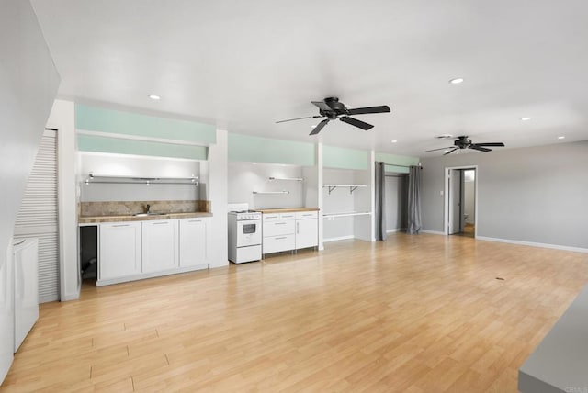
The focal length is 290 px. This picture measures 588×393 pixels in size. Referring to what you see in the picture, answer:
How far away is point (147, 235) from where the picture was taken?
166 inches

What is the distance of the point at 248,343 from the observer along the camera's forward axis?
251 cm

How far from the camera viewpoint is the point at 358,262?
5320 millimetres

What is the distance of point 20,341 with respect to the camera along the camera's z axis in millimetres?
2428

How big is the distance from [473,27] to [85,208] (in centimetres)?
512

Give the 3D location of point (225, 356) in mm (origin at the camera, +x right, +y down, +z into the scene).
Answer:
(-552, 1294, 2311)

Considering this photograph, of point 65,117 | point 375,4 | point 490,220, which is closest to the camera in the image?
point 375,4

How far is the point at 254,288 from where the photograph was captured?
390 centimetres

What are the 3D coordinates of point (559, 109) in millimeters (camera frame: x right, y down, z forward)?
(3542, -1156, 3812)

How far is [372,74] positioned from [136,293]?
12.6ft

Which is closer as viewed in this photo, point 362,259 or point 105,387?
point 105,387

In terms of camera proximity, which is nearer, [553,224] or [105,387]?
[105,387]

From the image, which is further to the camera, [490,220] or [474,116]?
[490,220]

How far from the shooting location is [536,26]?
191 cm

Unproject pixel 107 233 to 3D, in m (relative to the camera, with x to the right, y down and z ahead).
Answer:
(-2.55, 0.51, 3.93)

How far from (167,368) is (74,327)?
1.36 metres

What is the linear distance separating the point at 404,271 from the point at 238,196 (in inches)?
133

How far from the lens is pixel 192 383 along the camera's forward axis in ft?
6.53

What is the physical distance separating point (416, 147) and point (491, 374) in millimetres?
5721

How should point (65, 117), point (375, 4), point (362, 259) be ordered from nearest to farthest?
point (375, 4), point (65, 117), point (362, 259)

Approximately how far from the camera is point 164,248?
4367 millimetres

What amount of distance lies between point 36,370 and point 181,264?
2.41 metres

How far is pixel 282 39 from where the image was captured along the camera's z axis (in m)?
2.11
